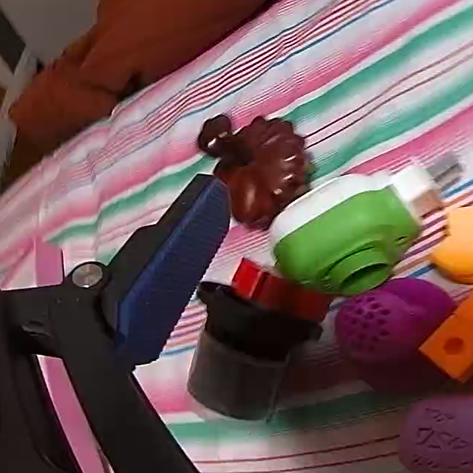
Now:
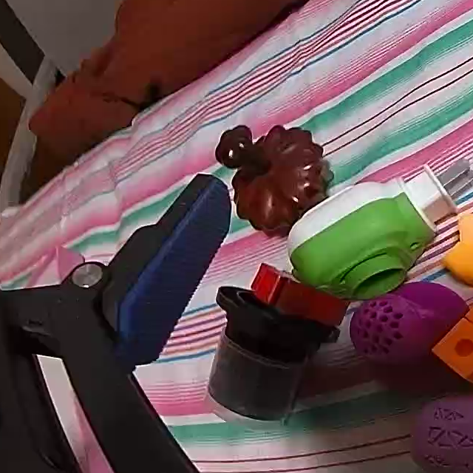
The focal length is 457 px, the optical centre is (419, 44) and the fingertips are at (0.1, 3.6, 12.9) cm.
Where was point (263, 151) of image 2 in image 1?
[244, 142]
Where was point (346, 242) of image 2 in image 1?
[331, 235]
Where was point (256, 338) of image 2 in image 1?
[237, 335]
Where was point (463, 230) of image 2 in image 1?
[450, 224]
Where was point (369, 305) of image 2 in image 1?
[355, 301]
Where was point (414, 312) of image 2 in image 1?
[401, 309]
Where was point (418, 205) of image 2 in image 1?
[405, 198]
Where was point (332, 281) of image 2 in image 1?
[315, 276]
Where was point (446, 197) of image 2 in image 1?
[434, 191]
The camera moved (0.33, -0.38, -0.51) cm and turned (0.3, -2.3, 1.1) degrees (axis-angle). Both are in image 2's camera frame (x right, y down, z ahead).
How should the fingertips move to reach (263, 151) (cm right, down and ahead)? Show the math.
Same point in image 1: (244, 142)
Lens distortion: too large to triangulate
Estimated depth ≈ 23.6 cm
Right of the camera ≈ -8.6 cm
Down from the camera ≈ 5.9 cm
From the fingertips = (right, down, depth) - fingertips = (-8.6, 5.9, 23.6) - (0.1, 3.6, 12.9) = (-8.7, 2.3, 10.7) cm
Between the fingers? no
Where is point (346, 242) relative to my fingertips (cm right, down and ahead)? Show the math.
Same point in image 1: (331, 235)
Lens distortion: too large to triangulate
Estimated depth ≈ 17.4 cm
Right of the camera ≈ -3.0 cm
Down from the camera ≈ 8.1 cm
From the fingertips = (right, down, depth) - fingertips = (-3.0, 8.1, 17.4) - (0.1, 3.6, 12.9) = (-3.1, 4.5, 4.5) cm
Between the fingers? no
